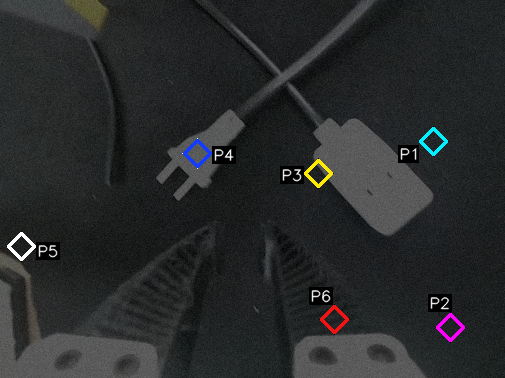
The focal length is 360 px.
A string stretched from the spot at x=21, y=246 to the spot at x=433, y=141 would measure 227mm.
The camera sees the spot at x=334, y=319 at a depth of 85mm.
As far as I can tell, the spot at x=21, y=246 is 203mm from the camera.
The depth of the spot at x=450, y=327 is 182mm.
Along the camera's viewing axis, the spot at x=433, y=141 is 176mm out.
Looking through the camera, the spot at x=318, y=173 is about 183mm away.
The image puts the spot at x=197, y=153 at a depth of 180mm.
